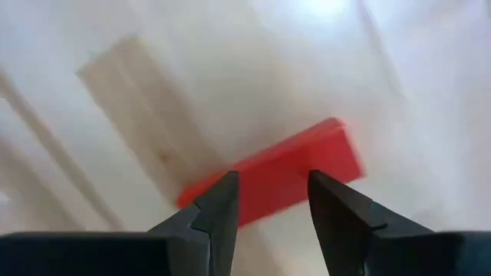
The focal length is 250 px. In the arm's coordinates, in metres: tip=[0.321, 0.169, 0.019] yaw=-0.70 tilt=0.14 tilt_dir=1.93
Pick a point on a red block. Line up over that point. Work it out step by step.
Red block: pixel (268, 176)
Going straight down, the gripper lands at: (273, 175)
Offset right in the image ≈ -0.002 m
Offset up in the image ≈ -0.002 m
Image right, in the arm's axes = (cos(yaw), sin(yaw)) = (cos(-0.70), sin(-0.70)) = (0.765, -0.644)
Image up, in the arm's axes = (-sin(yaw), cos(yaw)) = (0.644, 0.765)
Move = offset right × image right + offset up × image up = -0.002 × (0.765, -0.644) + (-0.002) × (0.644, 0.765) = (-0.003, 0.000) m
Goal = tip + move = (0.321, 0.169) + (-0.003, 0.000) = (0.318, 0.169) m
Length of the move = √((-0.003)² + 0.000²) = 0.003 m
Lined up before moving (within 0.02 m)? 0.003 < 0.02, so yes
